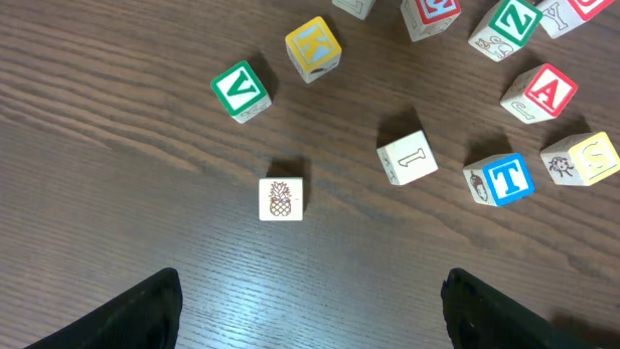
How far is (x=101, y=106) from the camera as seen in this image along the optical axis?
259mm

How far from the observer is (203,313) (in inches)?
10.19

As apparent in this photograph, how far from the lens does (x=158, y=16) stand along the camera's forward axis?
0.259 metres

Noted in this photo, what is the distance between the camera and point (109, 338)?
0.066 m

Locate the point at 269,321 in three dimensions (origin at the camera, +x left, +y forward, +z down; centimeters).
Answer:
(3.3, 25.9, 11.7)

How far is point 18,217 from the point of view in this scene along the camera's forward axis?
258 millimetres

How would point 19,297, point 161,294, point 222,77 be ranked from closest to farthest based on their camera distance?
point 161,294, point 222,77, point 19,297

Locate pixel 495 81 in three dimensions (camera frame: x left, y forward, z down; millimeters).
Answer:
(-148, 260, -74)

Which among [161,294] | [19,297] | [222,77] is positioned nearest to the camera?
[161,294]

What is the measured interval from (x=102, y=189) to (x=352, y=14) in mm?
243

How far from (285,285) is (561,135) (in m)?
0.251

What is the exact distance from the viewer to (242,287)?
259 mm

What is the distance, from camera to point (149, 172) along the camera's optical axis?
0.259 metres

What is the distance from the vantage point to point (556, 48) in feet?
0.852

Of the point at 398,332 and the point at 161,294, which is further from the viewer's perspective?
the point at 398,332

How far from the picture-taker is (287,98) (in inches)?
10.20

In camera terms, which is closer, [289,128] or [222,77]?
[222,77]

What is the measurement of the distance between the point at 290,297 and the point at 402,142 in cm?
14.7

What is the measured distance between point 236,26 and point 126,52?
0.090 m

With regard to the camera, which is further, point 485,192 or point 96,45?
point 96,45

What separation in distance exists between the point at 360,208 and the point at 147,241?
6.76 inches

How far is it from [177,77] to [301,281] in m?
0.189

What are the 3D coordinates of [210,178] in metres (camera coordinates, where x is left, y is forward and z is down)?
(0.079, 0.259, 0.003)
